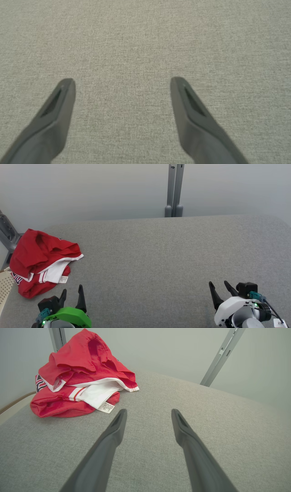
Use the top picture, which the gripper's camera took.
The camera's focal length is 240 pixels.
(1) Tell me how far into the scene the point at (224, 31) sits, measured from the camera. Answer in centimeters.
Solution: Approximately 27.1 centimeters.
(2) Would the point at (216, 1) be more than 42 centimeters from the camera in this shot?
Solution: No.
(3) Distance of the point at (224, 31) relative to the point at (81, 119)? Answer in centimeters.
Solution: Approximately 17.8 centimeters.
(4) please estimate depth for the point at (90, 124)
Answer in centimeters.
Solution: Approximately 21.3 centimeters.
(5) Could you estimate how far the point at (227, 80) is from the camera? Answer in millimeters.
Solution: Approximately 231 millimeters.
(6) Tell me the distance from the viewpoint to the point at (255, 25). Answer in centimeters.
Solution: Approximately 27.4 centimeters.
